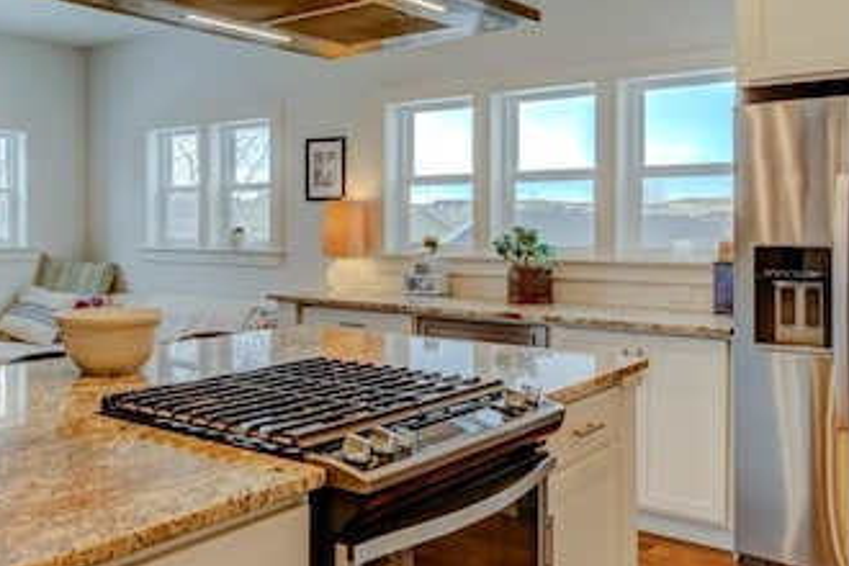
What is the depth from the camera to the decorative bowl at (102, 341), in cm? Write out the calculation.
Edges: (57, 325), (160, 325)
Actual size parallel to the image plane ≈ 25.1 cm
Size in the image = 160 − 57 = 103 px
Focal length ≈ 900 px
Depth = focal length × actual size ÷ size in the image = 900 × 25.1 ÷ 103 = 219.3 cm
